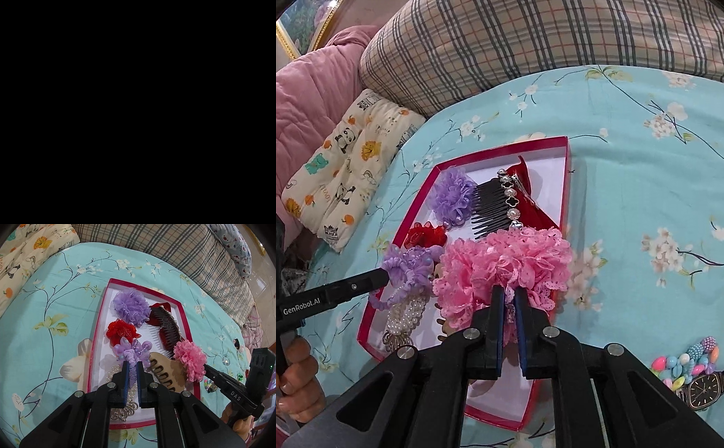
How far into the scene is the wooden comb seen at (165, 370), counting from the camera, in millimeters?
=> It's roughly 165 millimeters from the lens.
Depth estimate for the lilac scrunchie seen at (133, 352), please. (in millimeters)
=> Roughly 139 millimeters from the viewpoint.
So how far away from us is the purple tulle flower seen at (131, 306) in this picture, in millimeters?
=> Maybe 200 millimeters.
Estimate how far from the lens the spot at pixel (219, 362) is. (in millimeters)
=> Its depth is about 289 millimeters.
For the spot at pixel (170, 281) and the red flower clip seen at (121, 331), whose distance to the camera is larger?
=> The farther one is the spot at pixel (170, 281).
